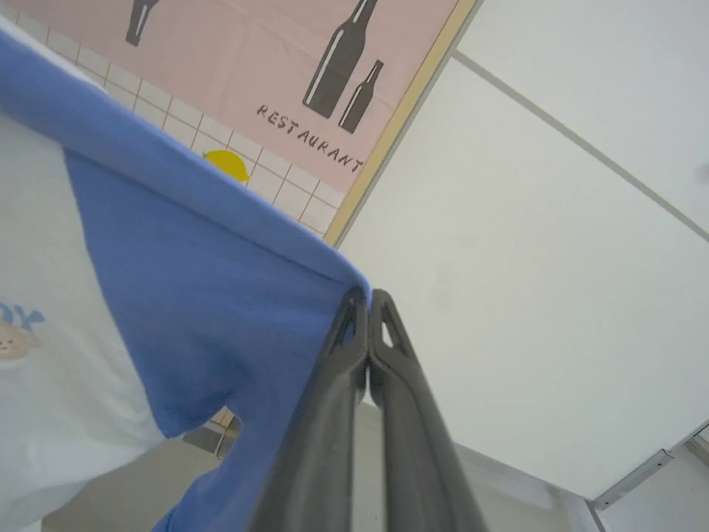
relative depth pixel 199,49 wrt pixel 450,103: -7.5 inches
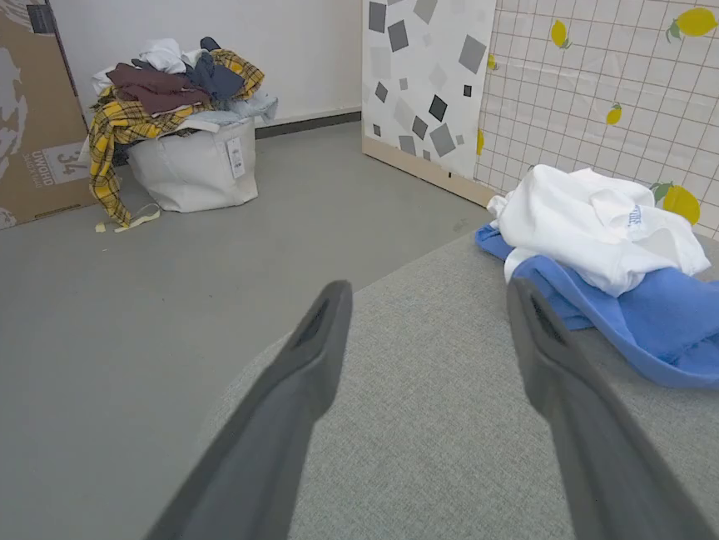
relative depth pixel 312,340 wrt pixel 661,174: -28.8 inches
